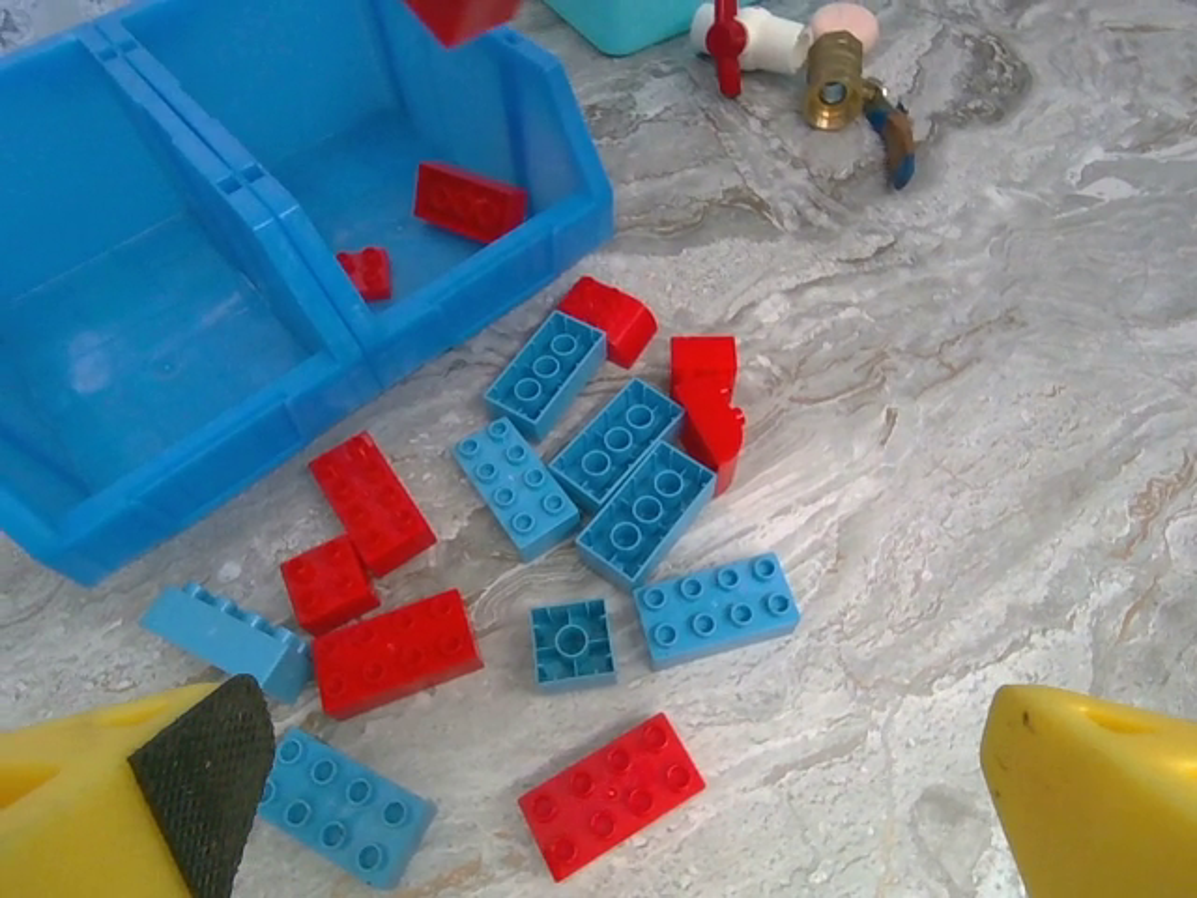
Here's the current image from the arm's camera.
If a robot cleared objects in order of distance from the camera, farthest first, would the red lego seen at 612,794 be cleared before the brass fitting?
no
If the red lego seen at 612,794 tows the brass fitting behind it, which way is the pair heading in the image, right or left?
left
Which border of the frame, right or left, lies nearest the brass fitting?
right
